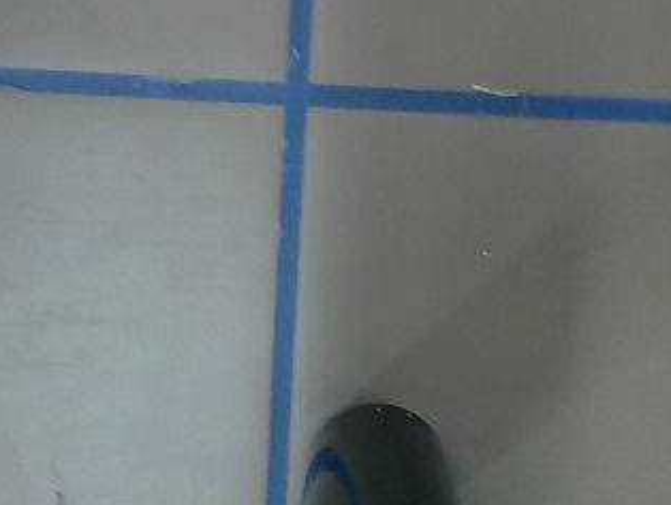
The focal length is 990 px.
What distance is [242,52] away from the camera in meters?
0.433

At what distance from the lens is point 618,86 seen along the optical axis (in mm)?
437

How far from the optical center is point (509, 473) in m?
0.461

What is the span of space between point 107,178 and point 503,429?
214 millimetres

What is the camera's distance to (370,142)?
1.442 feet

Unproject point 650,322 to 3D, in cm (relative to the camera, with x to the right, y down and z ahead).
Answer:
(14.1, 3.1, 45.2)

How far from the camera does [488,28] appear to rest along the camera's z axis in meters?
0.433

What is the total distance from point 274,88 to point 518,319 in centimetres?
15.0

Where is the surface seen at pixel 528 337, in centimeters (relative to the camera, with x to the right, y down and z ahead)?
(8.7, 3.8, 45.2)

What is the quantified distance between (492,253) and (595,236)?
1.79 inches

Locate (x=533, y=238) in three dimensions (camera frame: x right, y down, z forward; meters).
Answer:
(0.088, -0.006, 0.446)

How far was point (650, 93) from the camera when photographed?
43.8cm

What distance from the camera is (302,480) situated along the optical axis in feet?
1.512

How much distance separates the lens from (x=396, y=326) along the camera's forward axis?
1.479 feet

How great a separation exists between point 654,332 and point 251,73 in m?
0.214

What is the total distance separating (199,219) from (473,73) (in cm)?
13.5

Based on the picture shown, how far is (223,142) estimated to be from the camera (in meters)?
0.439

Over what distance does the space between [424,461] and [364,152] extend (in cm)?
13.7
